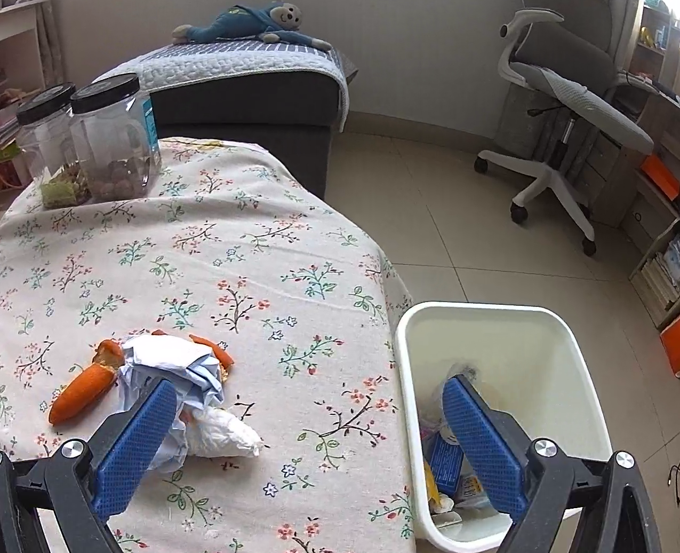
Prompt: Between the spot at (362, 382) and the spot at (183, 327), what's the distance? (in m) Format: JSON
Response: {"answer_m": 0.153}

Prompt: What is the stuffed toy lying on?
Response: It is lying on a pale quilted cover over a dark piece of furniture.

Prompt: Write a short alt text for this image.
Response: A robot gripper above a flowery tablecloth with scraps of rubbish, next to an open bin.

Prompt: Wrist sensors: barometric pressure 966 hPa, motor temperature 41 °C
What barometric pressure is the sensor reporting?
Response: The barometric pressure reading is 966 hPa.

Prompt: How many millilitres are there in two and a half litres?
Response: There are 2,500 millilitres in two and a half litres.

Prompt: Measure how far the spot at (258, 412) and the spot at (524, 236) are from each other. (in m) Format: JSON
Response: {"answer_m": 0.967}

Prompt: How far is it from the white bin located at (573, 346) over to the spot at (448, 193)? (in m) Format: JSON
Response: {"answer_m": 0.787}

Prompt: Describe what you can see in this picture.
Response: Two blue-padded gripper fingers reach over a floral-covered surface with crumpled paper, orange scraps and two clear jars on it, beside a white bin, with a desk chair and a stuffed toy in the background.

